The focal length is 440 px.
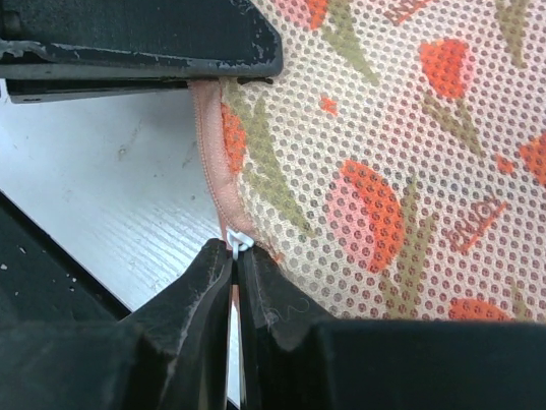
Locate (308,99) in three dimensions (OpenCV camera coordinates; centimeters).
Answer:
(1.1, -3.2, 13.4)

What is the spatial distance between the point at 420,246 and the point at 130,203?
5.74 inches

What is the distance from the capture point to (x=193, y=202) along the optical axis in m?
0.21

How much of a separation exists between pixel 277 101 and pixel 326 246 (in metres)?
0.05

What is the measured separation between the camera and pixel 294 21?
0.14m

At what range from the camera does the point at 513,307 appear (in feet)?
0.39

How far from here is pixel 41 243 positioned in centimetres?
22.5

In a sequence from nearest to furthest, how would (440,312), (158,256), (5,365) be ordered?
1. (5,365)
2. (440,312)
3. (158,256)

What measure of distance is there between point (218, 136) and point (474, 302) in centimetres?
8.2

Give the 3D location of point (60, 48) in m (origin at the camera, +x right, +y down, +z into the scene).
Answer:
(-0.047, -0.034, 0.093)

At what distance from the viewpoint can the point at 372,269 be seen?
0.396ft

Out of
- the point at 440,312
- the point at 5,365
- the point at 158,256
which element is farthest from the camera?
the point at 158,256

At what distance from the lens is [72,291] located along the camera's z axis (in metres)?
0.22

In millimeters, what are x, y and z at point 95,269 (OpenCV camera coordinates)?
(-89, 32, 216)

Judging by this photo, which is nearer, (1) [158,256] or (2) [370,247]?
(2) [370,247]

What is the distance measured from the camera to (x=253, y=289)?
0.334 ft

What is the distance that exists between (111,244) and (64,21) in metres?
0.14

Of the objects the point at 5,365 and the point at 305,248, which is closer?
the point at 5,365

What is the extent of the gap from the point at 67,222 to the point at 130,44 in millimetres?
147

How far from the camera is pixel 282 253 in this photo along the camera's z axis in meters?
0.12

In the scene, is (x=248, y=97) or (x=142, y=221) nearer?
(x=248, y=97)

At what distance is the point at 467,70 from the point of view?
0.14 metres

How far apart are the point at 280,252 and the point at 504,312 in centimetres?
5.9
